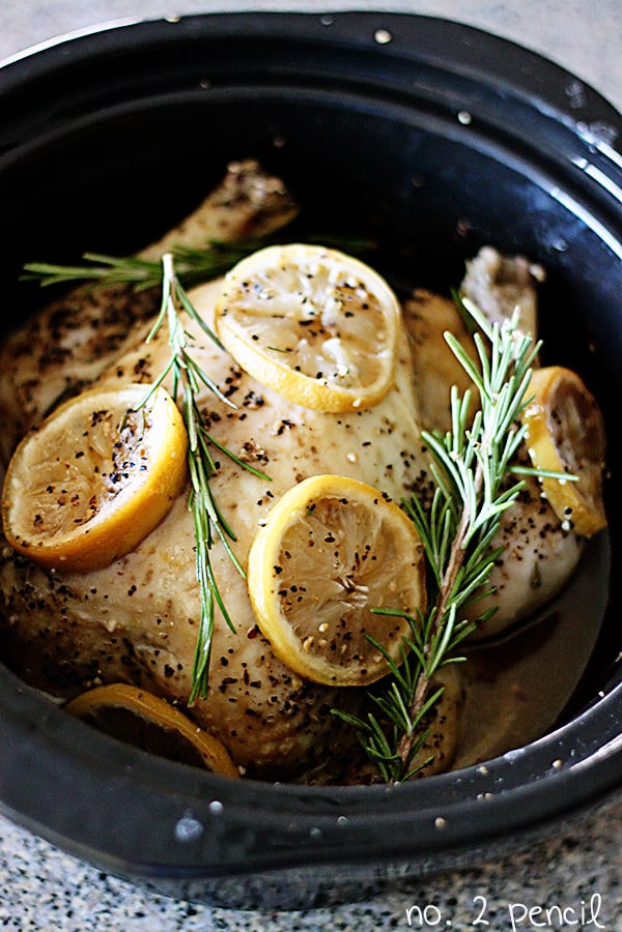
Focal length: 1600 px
Would the lemon slice at pixel [335, 579] go between two walls 0.026 m apart? (yes/no) no
Range to the rosemary sprig at pixel [452, 539]? Round it. ~0.46 m
How far is the lemon slice at pixel [335, 579] from the rosemary sprig at pixel [452, 539]? Round it. ~0.05 m
Need to know how long the rosemary sprig at pixel [452, 539] is before moving on. Round it. ~0.13 m
